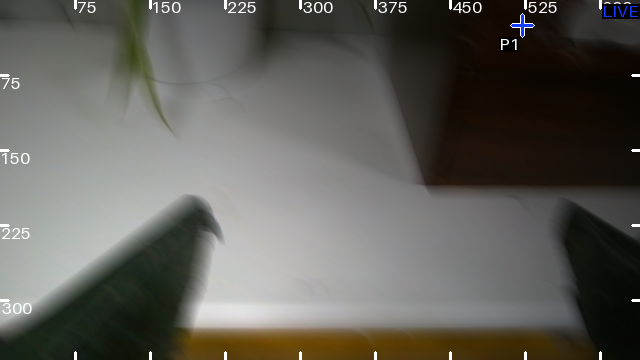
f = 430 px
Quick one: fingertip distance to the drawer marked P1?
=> 9.8 inches
